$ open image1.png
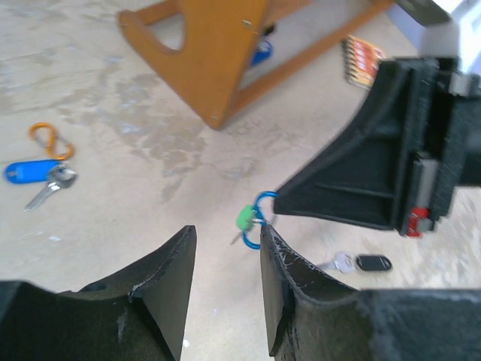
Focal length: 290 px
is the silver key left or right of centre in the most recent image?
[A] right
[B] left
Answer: [B]
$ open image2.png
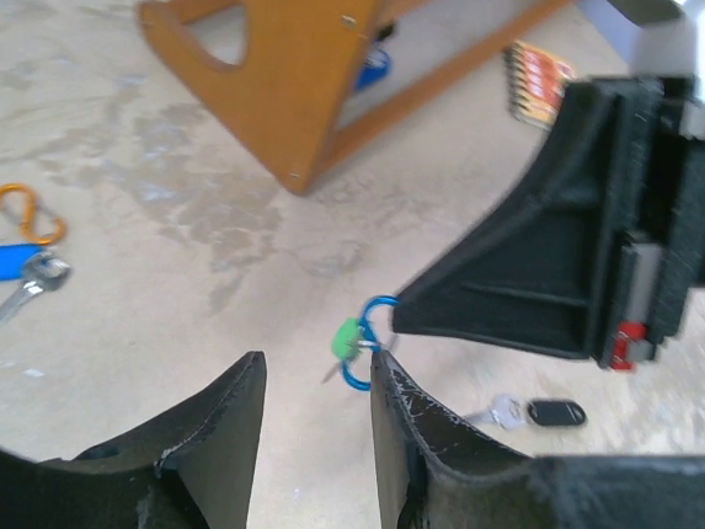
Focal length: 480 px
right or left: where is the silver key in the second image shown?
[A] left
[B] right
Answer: [A]
